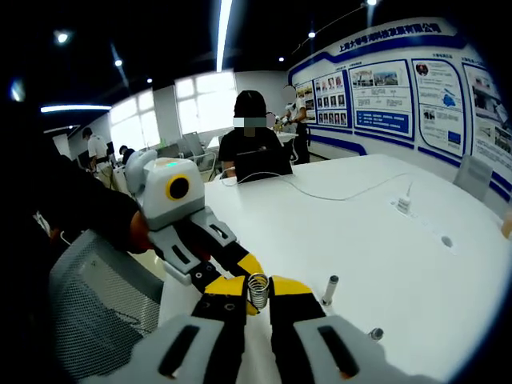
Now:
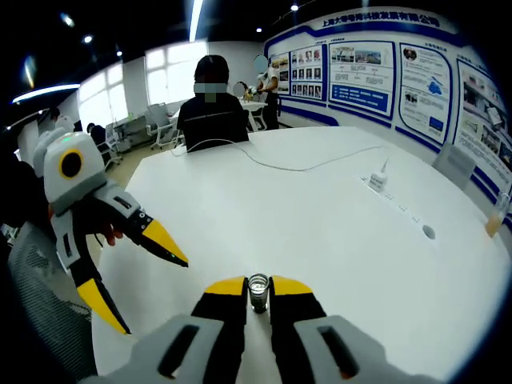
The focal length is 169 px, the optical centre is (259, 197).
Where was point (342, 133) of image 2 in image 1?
[371, 161]
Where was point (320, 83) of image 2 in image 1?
[344, 110]
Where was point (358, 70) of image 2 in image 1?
[378, 94]
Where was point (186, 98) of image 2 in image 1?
[217, 128]
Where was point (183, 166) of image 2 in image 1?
[236, 195]
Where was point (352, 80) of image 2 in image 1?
[374, 104]
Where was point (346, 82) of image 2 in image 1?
[368, 107]
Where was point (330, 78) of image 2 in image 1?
[353, 104]
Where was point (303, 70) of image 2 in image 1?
[327, 98]
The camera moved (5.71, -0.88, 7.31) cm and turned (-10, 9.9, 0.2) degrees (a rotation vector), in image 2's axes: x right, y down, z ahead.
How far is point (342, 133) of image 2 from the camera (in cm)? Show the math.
Match in image 1: (371, 161)
Lens distortion: too large to triangulate
Depth ≈ 71.6 cm
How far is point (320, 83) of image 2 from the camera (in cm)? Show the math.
Match in image 1: (344, 110)
Lens distortion: too large to triangulate
Depth ≈ 230.9 cm
